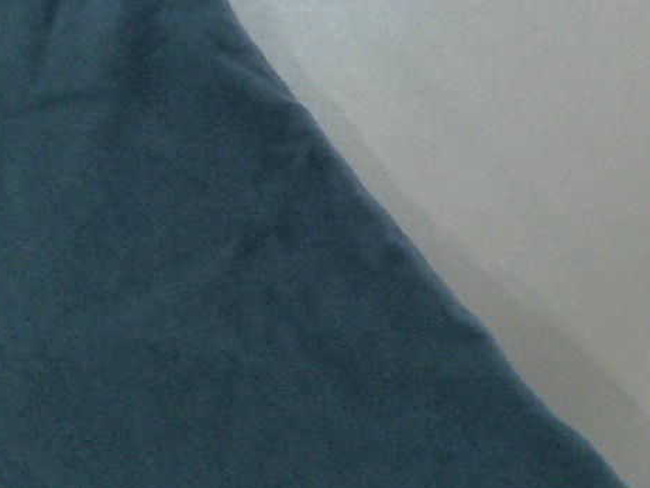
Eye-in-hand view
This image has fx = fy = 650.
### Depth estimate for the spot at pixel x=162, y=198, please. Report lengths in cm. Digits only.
21.9

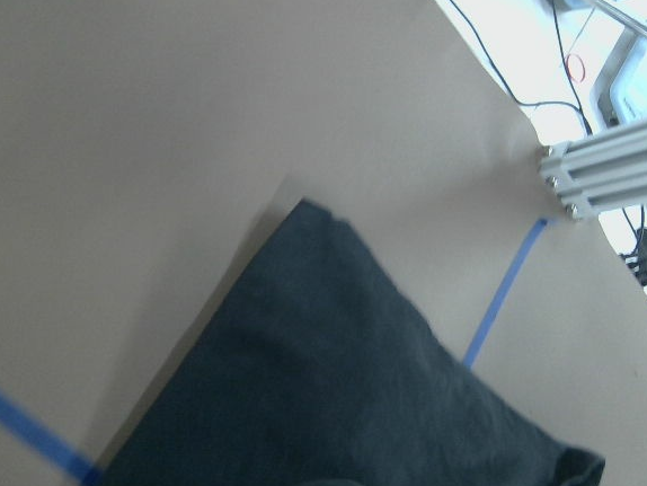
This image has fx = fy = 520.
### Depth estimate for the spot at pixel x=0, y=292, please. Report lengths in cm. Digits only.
24.2

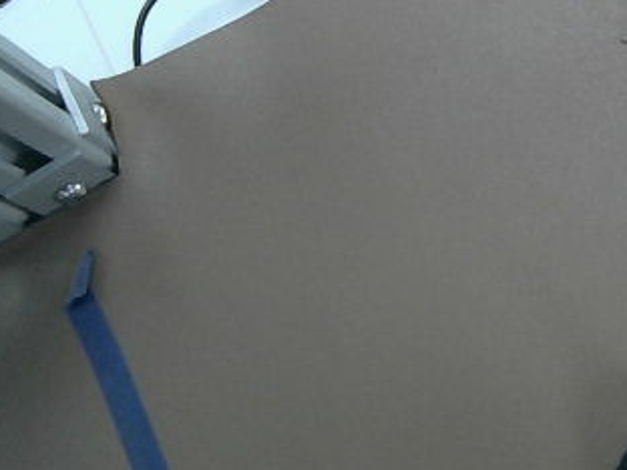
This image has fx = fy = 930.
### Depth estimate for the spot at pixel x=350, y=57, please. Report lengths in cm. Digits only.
29.7

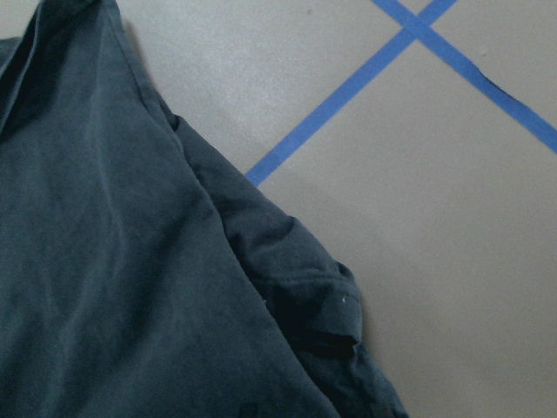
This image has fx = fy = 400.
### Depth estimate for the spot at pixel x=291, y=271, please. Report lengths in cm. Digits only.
17.7

